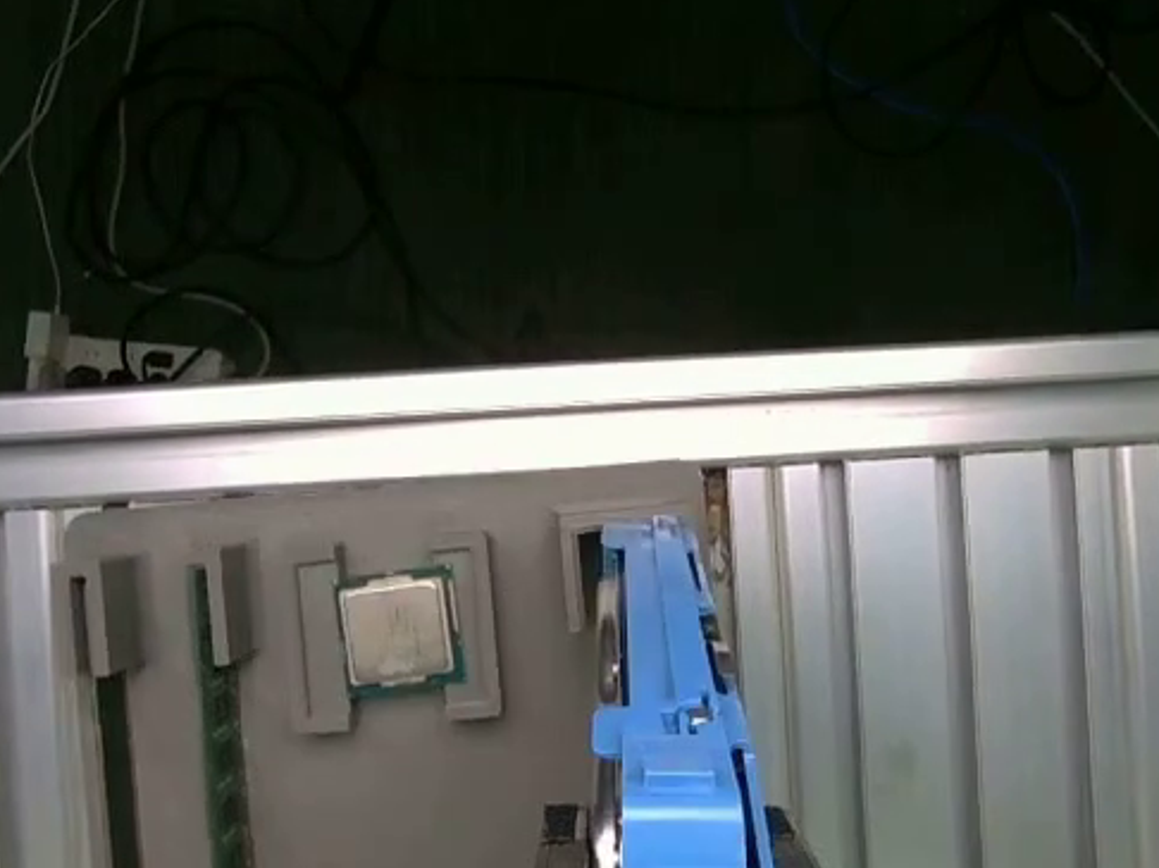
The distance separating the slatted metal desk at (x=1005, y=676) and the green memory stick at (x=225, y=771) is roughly 10 in.
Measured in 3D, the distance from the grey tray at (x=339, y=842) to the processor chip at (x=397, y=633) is 3 in.
